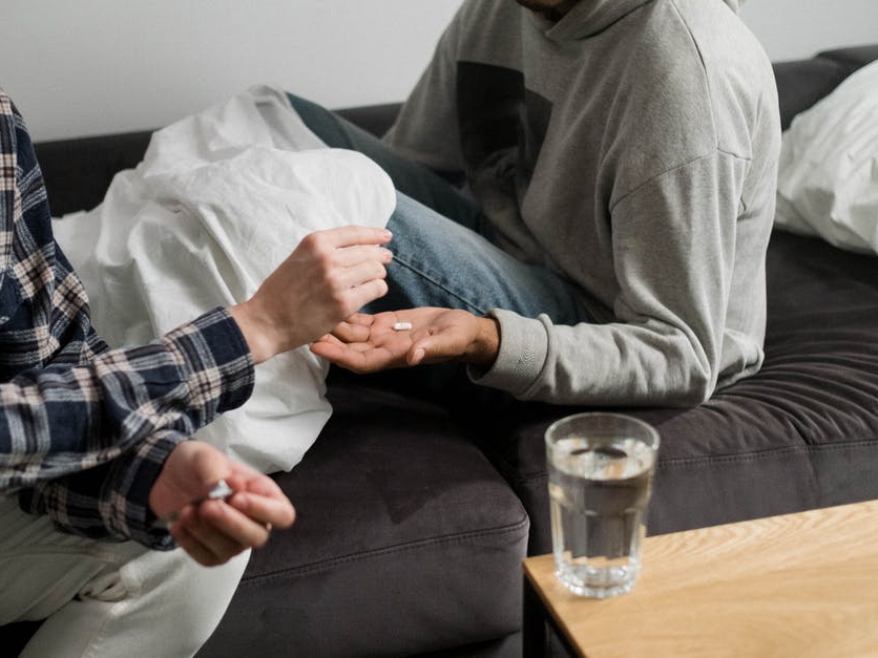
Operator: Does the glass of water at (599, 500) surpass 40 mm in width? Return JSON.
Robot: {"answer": true}
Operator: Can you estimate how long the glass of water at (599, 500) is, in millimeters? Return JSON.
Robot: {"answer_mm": 125}
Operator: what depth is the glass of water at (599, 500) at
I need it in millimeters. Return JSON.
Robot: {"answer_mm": 1143}
